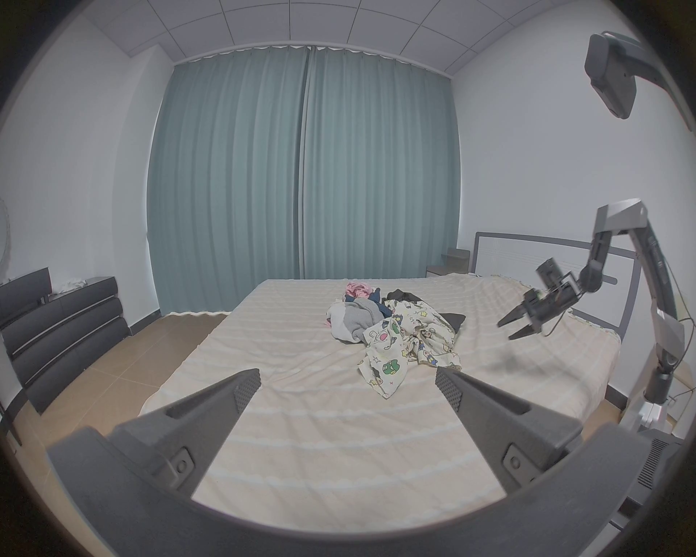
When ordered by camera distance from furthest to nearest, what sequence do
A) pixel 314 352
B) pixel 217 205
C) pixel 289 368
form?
1. pixel 217 205
2. pixel 314 352
3. pixel 289 368

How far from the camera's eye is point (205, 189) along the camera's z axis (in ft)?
4.50

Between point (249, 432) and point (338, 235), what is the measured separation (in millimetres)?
1601

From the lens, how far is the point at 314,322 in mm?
769

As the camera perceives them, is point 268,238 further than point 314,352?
Yes

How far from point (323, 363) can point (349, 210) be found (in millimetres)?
1460

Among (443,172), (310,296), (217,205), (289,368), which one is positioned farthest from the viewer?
(443,172)

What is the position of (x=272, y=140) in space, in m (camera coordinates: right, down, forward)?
(-0.679, -1.234, 1.381)

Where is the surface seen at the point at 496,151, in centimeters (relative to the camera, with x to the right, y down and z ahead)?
(136.9, -117.5, 123.0)

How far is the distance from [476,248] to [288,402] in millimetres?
2008

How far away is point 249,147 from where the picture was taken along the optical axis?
1364 millimetres

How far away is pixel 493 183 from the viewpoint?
1.36 metres

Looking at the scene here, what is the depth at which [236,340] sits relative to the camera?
597mm

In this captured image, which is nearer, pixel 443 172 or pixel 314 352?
pixel 314 352

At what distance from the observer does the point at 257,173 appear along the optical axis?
4.725 ft

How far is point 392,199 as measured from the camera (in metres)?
1.72

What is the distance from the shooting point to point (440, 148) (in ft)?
5.49

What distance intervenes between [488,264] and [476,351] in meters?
1.36

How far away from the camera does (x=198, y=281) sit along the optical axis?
1582mm

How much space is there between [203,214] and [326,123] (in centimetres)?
142.2

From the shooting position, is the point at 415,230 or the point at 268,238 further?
the point at 415,230

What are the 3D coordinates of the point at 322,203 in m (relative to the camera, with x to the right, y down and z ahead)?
(-0.226, -0.669, 1.597)

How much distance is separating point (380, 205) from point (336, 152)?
2.100 ft
